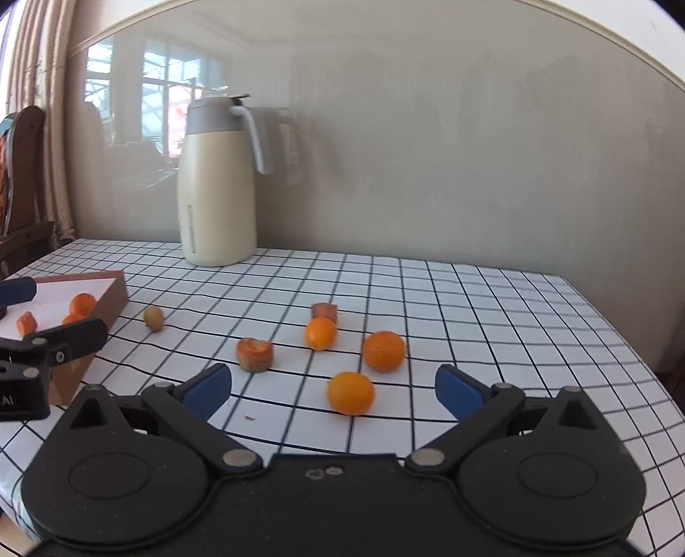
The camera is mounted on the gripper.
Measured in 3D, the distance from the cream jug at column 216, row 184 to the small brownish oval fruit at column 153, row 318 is 9 in.
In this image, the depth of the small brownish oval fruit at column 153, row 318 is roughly 13 in.
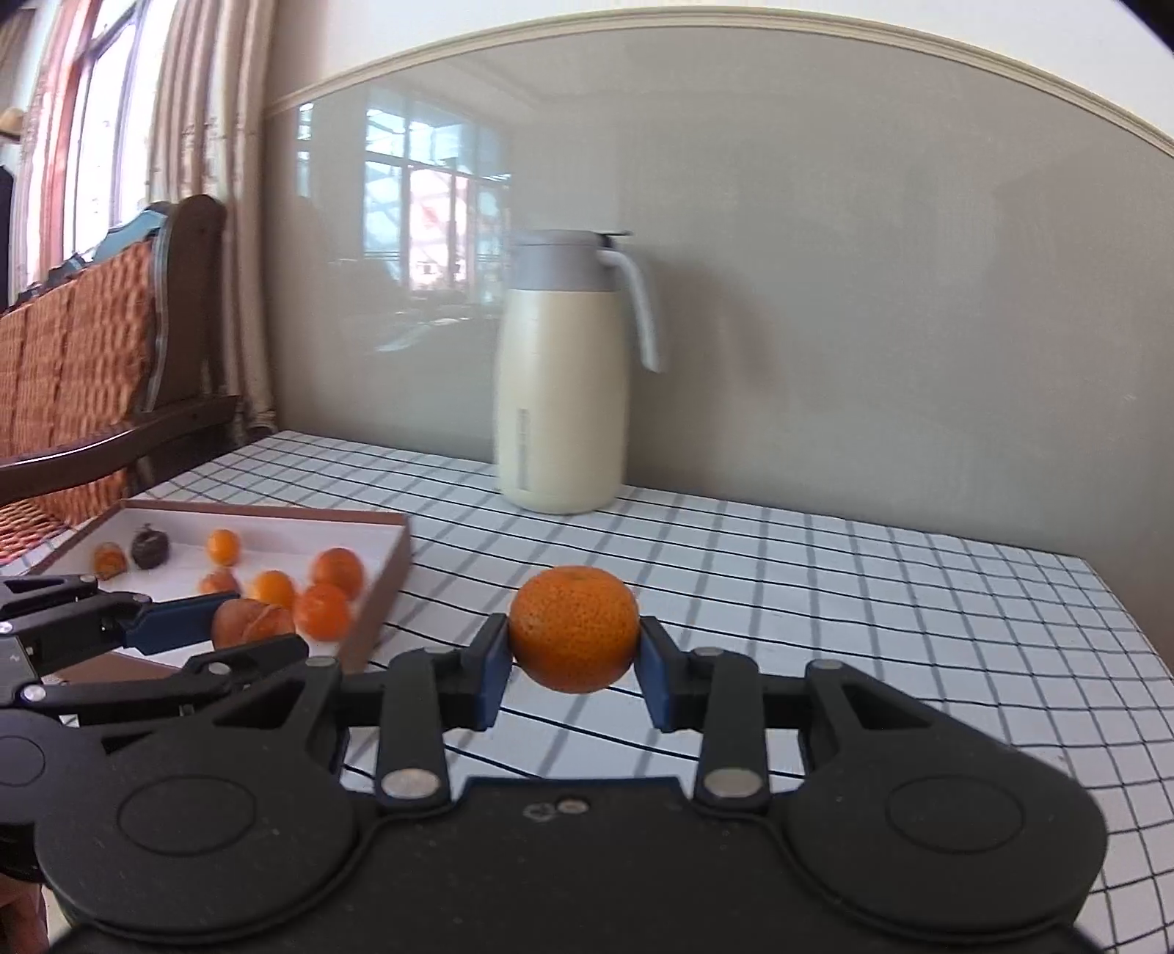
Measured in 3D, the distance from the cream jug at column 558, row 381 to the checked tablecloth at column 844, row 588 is 12 in.
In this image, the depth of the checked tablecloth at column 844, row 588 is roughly 17 in.
